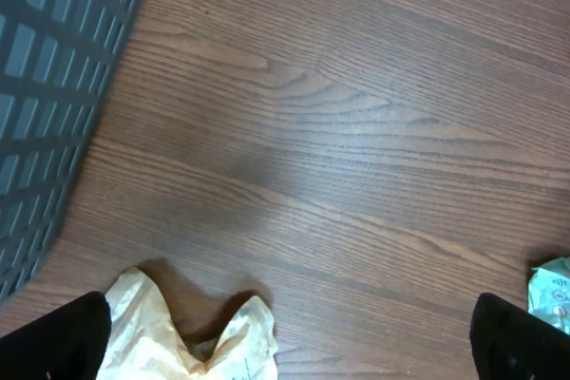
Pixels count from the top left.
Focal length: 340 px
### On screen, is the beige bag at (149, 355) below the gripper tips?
Yes

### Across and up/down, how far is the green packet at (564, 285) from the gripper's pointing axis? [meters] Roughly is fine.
0.31 m to the right, then 0.19 m down

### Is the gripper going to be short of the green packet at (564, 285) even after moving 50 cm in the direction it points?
No

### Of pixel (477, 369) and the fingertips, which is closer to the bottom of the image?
Pixel (477, 369)

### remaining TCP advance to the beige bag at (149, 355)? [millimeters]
142 mm

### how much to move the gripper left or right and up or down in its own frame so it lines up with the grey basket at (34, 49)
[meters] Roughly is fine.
0.14 m to the left, then 0.06 m up

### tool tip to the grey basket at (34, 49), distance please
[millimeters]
196 mm

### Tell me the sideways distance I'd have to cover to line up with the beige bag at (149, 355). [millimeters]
125 mm to the left

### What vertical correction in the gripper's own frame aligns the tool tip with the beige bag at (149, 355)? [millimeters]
199 mm down

